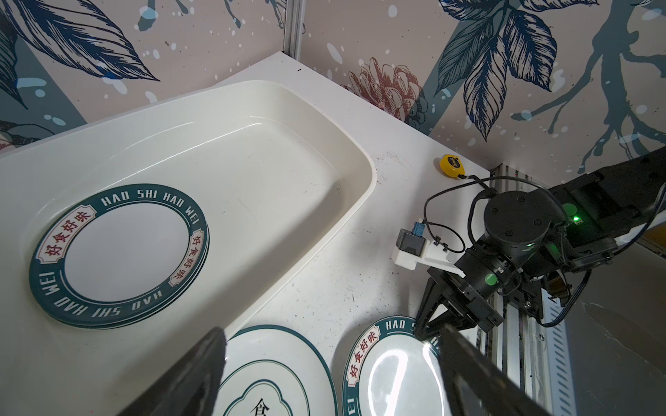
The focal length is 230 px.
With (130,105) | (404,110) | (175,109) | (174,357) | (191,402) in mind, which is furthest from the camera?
(404,110)

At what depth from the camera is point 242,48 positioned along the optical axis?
1.994 ft

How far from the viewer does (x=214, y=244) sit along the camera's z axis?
14.07 inches

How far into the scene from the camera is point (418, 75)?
25.01 inches

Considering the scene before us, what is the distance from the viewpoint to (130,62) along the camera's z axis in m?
0.406

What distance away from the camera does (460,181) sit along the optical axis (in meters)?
0.587

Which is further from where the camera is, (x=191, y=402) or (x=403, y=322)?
(x=403, y=322)

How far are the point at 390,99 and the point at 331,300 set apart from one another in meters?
0.593

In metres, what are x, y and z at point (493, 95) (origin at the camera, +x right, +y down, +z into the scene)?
(0.405, -0.250, 0.584)

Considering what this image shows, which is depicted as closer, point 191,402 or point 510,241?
point 191,402

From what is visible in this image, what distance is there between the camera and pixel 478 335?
0.394m

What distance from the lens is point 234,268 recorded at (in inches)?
13.59

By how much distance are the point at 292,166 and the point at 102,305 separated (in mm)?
329

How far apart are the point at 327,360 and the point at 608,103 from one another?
0.736 m

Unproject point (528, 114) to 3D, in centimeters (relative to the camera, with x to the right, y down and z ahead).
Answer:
(48.4, -20.4, 57.4)

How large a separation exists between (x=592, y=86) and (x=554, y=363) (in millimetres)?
519

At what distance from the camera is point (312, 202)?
1.445 ft

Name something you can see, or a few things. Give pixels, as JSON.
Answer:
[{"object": "plastic bin", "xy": [360, 187]}]
